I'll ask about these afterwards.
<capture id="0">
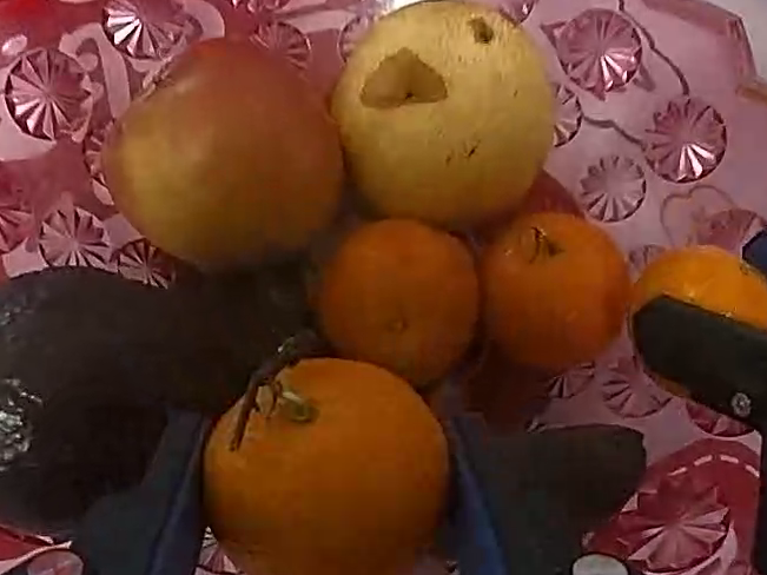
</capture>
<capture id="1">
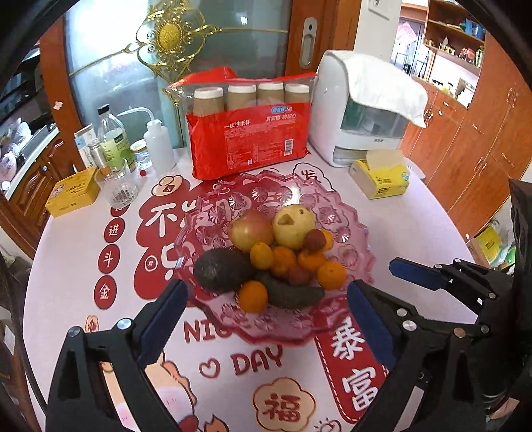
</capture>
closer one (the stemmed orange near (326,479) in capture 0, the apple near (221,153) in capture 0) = The stemmed orange
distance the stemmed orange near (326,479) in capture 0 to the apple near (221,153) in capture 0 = 10.2 centimetres
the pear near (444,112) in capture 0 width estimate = 6.2 centimetres
